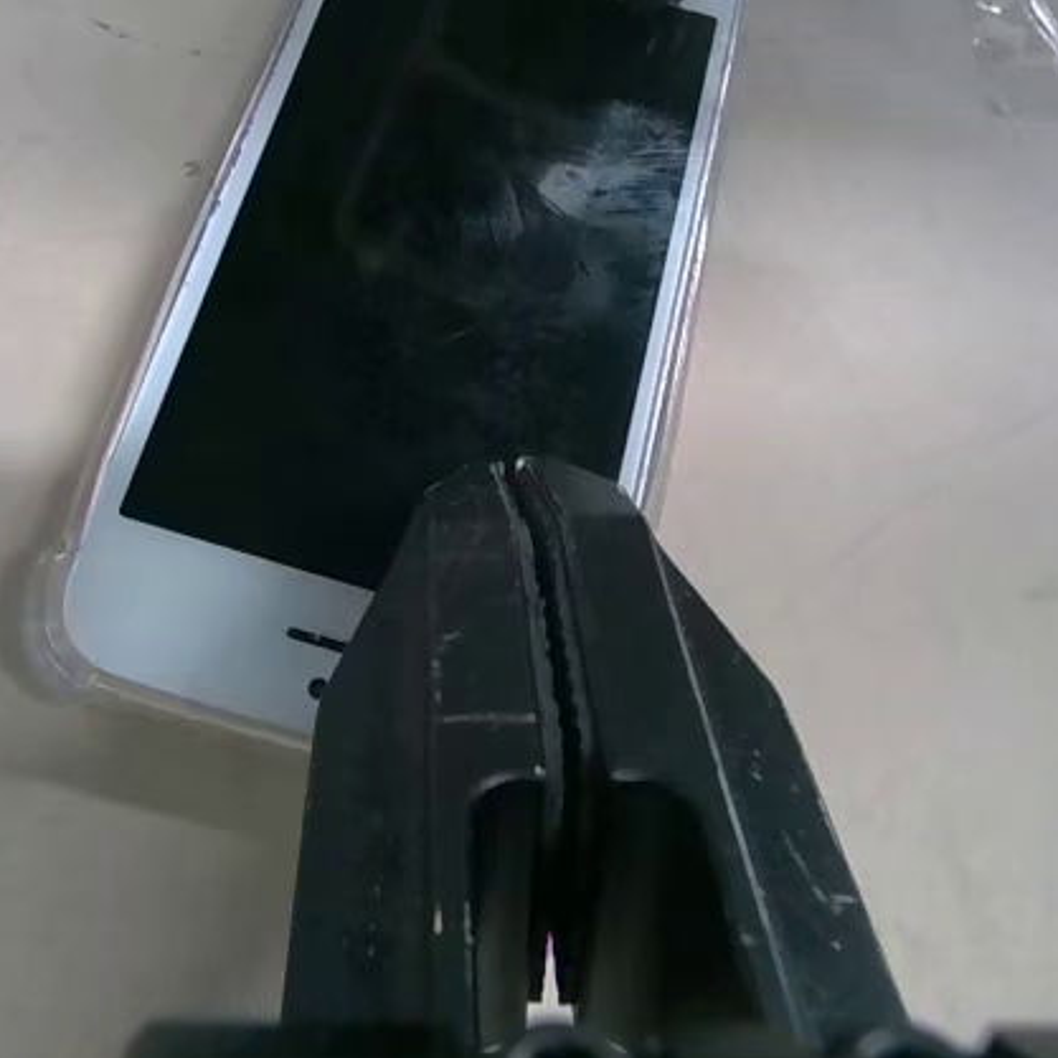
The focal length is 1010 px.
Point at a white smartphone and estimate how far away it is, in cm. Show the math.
Pixel: (442, 262)
Opposite edges: (200, 226), (665, 428)
Size in the image = √((665 − 200)² + (428 − 226)²) = 507 px
Actual size ≈ 5.8 cm
Distance = focal length × actual size ÷ size in the image = 1010 × 5.8 ÷ 507 = 11.6 cm
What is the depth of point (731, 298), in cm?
12.0
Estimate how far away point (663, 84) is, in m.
0.130
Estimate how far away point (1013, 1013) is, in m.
0.095
